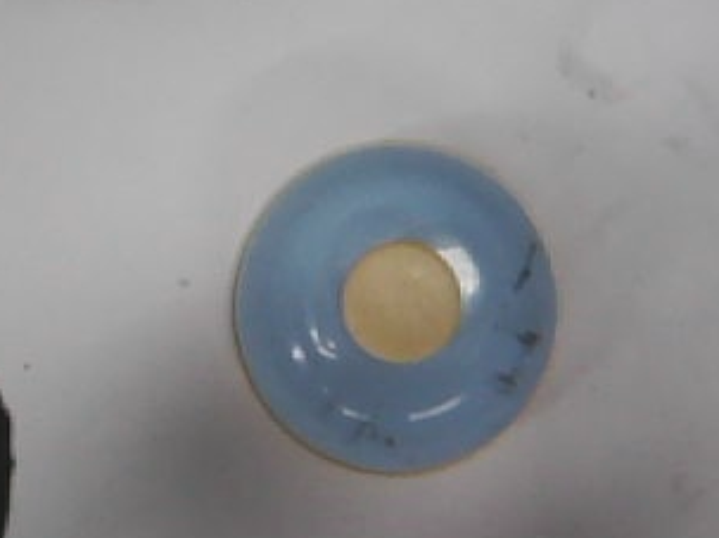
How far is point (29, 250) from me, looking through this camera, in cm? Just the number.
23.6
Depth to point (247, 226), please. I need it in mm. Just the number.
237
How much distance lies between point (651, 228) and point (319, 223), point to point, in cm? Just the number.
7.4
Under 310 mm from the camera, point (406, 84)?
Yes
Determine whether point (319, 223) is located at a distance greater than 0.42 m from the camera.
No
